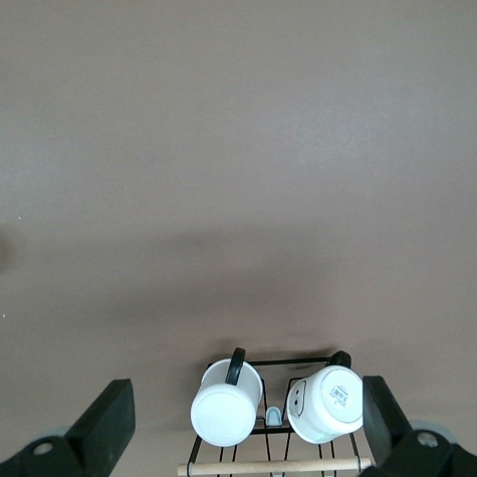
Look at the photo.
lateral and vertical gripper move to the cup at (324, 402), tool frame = 79 millimetres to the right / 188 millimetres down.
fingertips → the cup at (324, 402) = 381 millimetres.
